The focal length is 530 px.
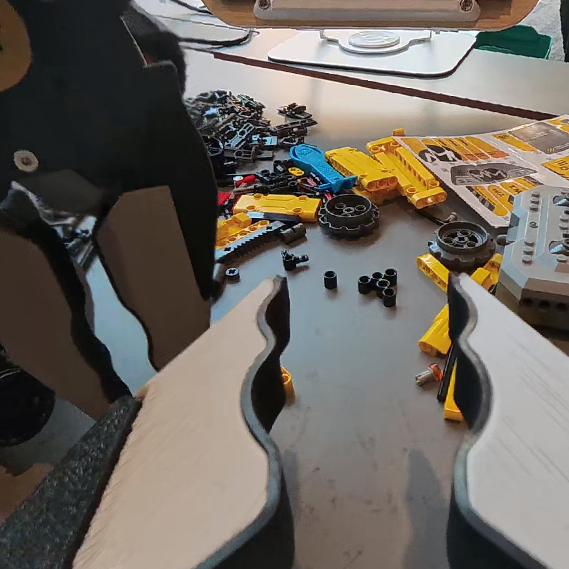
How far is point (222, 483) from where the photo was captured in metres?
0.08

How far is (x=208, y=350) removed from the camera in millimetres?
107

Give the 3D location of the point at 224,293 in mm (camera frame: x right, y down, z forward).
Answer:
(-32, 7, 312)

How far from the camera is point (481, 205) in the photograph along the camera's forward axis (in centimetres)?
33.8

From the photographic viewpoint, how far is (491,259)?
297mm

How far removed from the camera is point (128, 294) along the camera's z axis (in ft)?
0.59

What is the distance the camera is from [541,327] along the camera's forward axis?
25.3 cm

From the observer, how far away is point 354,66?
1.987 ft

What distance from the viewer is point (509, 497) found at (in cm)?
6.8

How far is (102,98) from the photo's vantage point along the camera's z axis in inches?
6.19
